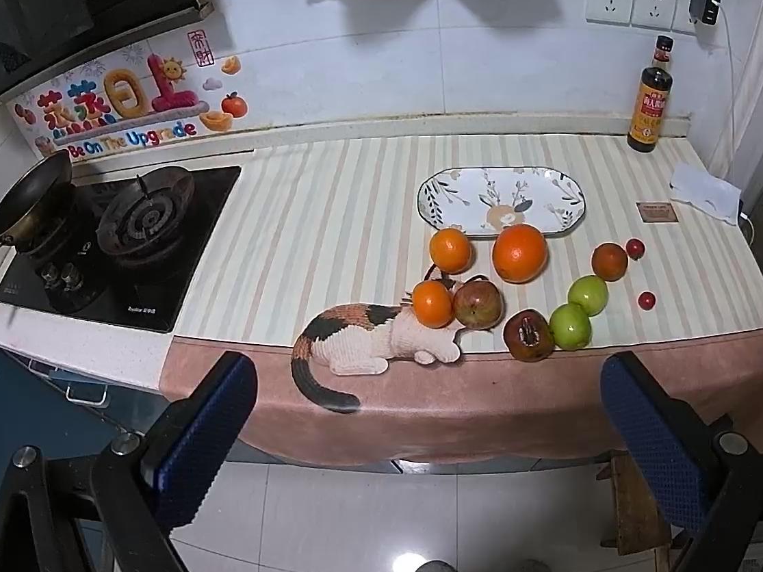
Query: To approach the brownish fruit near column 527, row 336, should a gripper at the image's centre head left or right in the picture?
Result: right
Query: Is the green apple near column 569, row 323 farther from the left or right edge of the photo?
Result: left
